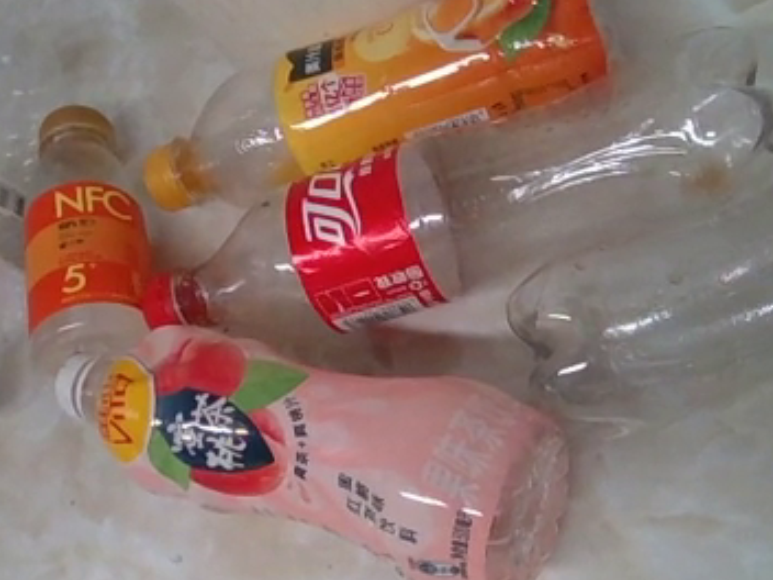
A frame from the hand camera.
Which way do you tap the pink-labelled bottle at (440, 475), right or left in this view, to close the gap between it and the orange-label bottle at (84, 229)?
left
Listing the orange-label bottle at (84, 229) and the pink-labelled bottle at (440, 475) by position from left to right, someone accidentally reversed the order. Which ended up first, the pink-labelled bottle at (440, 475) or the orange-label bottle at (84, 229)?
the pink-labelled bottle
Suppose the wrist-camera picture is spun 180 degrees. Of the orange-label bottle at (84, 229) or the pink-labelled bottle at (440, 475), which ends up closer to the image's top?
the pink-labelled bottle
